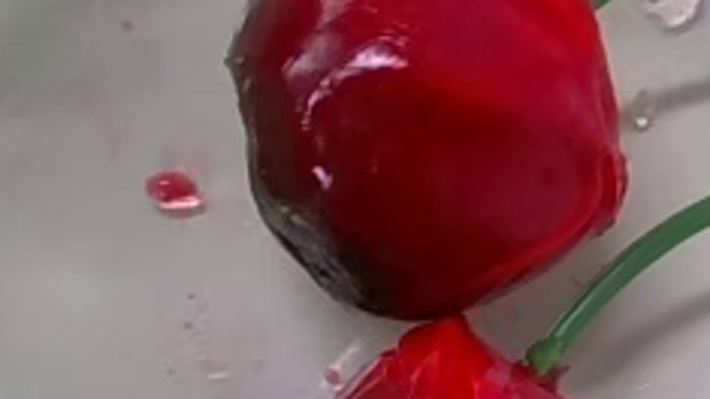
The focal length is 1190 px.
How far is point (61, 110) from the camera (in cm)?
10.7
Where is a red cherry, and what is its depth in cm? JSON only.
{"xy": [427, 101], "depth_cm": 8.3}
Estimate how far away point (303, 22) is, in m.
0.084
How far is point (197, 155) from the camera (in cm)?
10.9
